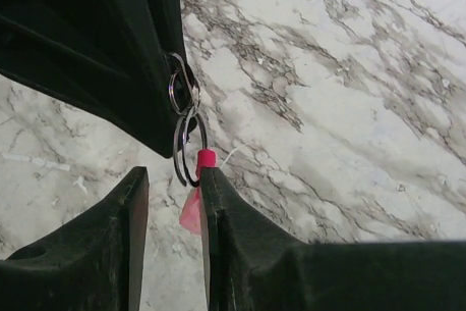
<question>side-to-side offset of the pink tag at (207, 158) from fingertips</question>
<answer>About 1.3 centimetres to the right.</answer>
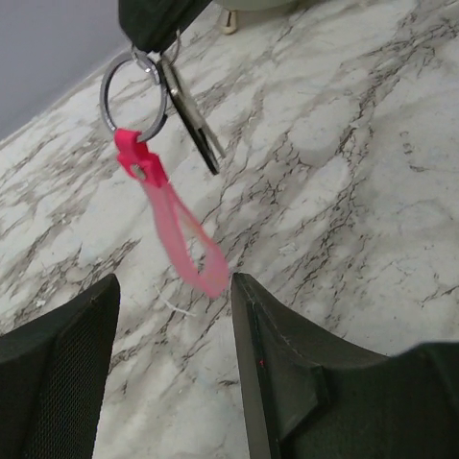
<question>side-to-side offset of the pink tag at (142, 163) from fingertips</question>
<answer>About 1.1 centimetres to the left.</answer>
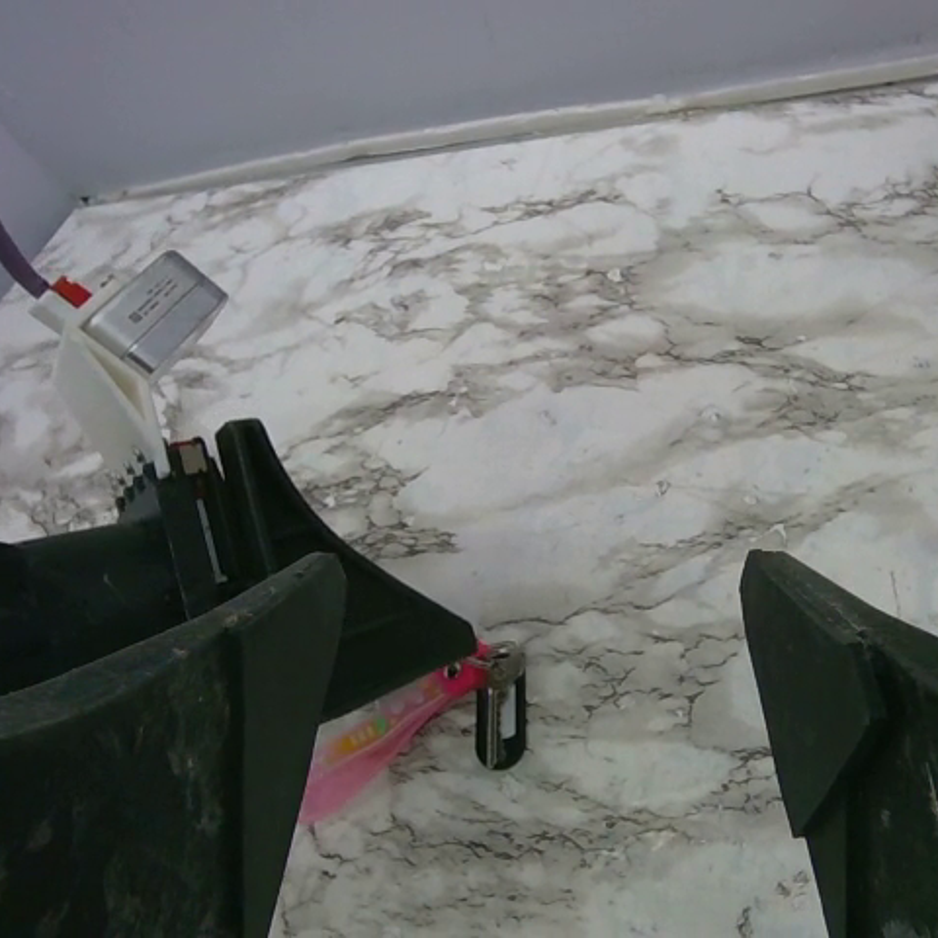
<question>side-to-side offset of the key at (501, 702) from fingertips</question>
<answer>About 2.4 centimetres to the left.</answer>
